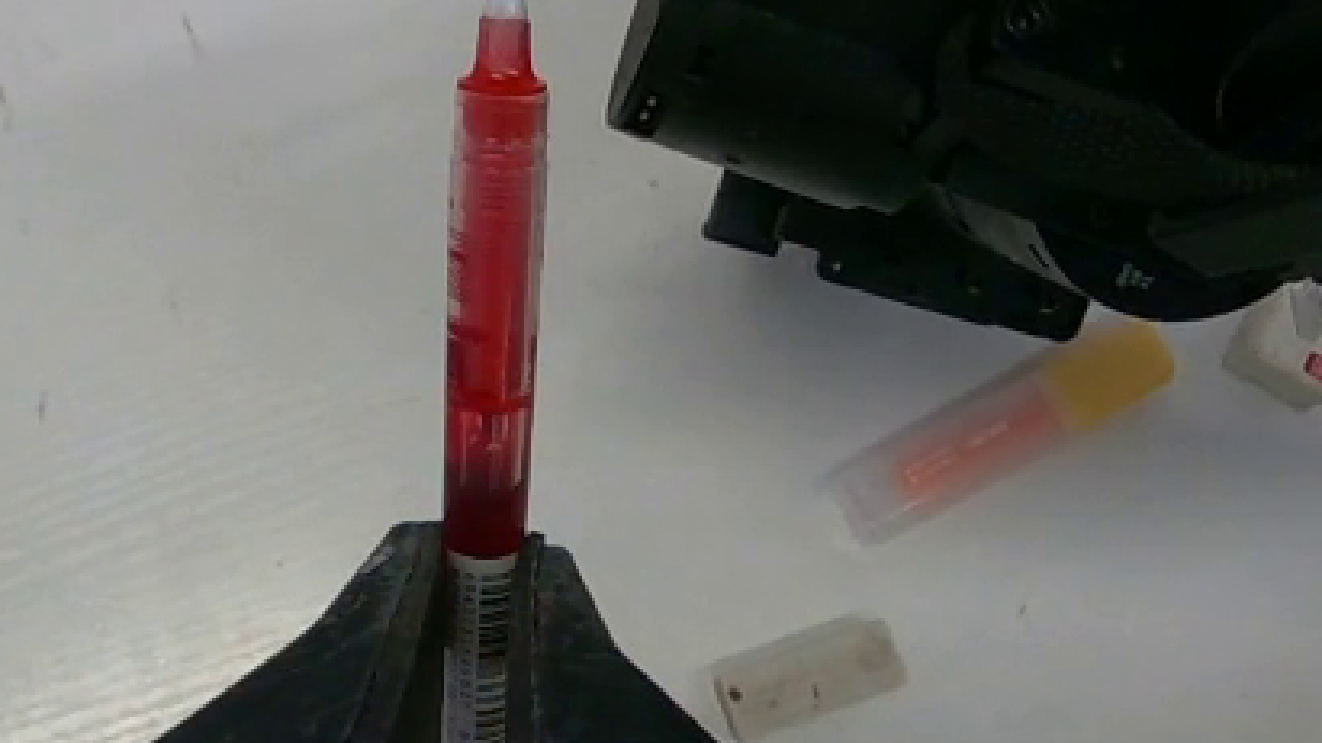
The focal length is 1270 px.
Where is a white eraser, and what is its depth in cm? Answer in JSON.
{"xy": [834, 667], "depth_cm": 37.6}
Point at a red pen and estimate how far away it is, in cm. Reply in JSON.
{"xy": [500, 155], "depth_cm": 12.2}
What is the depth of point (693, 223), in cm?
41.4
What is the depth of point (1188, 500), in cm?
40.3
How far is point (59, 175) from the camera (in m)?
0.401
